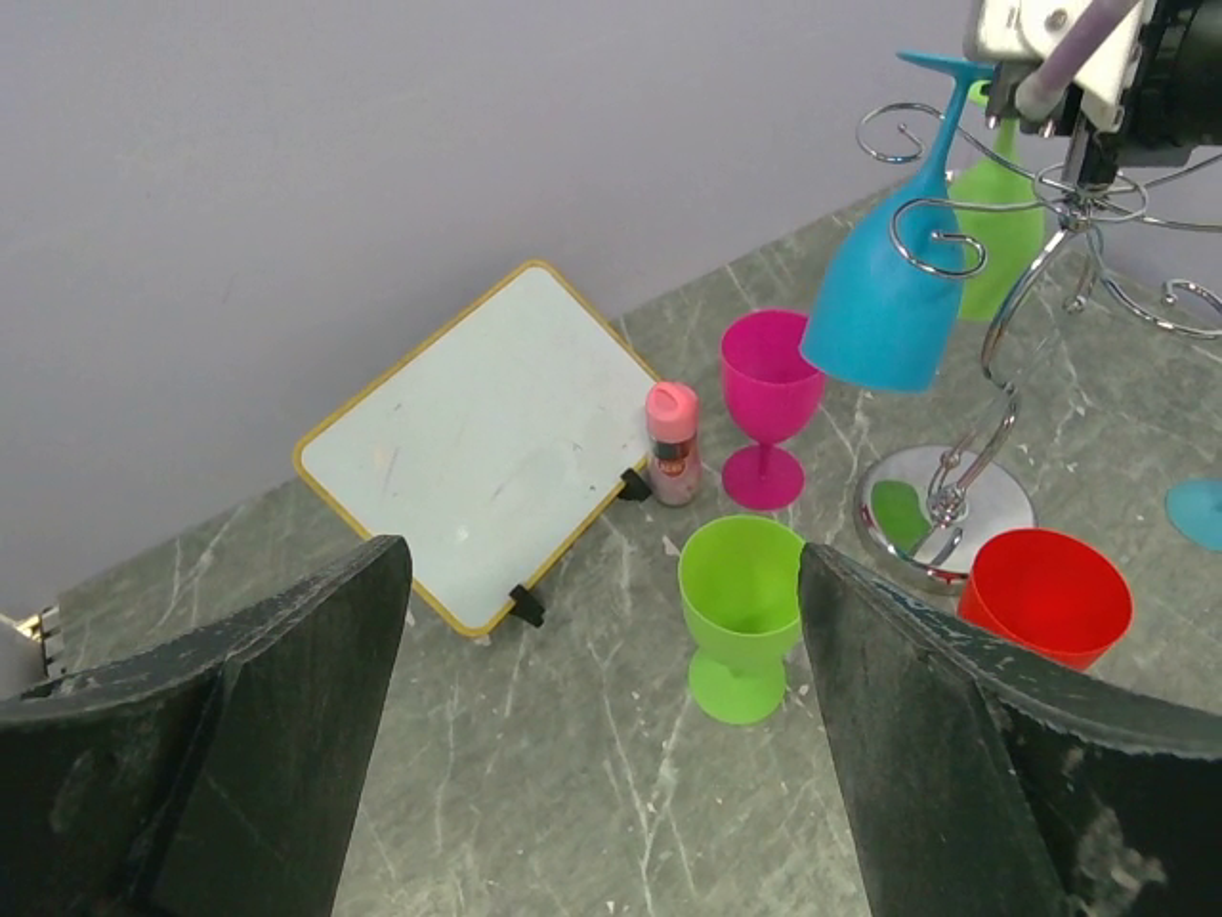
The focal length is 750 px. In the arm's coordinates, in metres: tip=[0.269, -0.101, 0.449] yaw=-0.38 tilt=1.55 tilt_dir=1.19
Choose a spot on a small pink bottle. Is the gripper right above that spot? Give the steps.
Small pink bottle: pixel (673, 405)
Where the gripper would land: (681, 910)
Offset right in the image: about 0.012 m
Offset up in the image: about 0.326 m
Image right, in the arm's axes = (cos(yaw), sin(yaw)) = (cos(-0.38), sin(-0.38)) = (0.929, -0.371)
Image up, in the arm's axes = (-sin(yaw), cos(yaw)) = (0.371, 0.929)
Move = offset right * image right + offset up * image up = 0.012 * (0.929, -0.371) + 0.326 * (0.371, 0.929) = (0.132, 0.298) m
Target = tip + move = (0.269, -0.101) + (0.132, 0.298) = (0.401, 0.197) m
Distance to move = sqrt(0.132^2 + 0.298^2) = 0.326 m
Lined up (within 0.02 m)? 0.326 >= 0.02, so no
